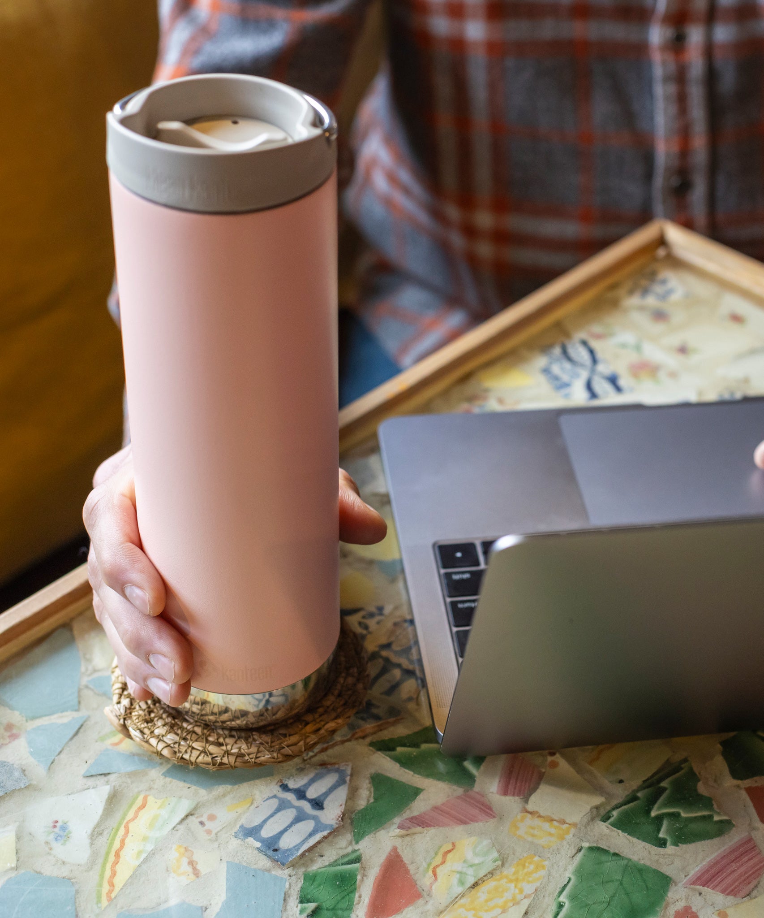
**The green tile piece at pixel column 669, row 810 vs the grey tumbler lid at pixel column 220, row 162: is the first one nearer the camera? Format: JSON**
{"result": false}

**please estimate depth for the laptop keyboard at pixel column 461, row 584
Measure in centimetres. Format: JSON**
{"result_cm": 55.8}

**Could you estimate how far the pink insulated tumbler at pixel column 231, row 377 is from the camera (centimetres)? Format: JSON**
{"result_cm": 38.2}

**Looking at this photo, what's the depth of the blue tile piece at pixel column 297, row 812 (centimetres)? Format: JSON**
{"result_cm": 48.3}

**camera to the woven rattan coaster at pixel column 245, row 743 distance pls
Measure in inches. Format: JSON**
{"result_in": 19.3}

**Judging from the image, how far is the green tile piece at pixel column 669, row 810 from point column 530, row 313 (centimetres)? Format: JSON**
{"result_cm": 31.7}

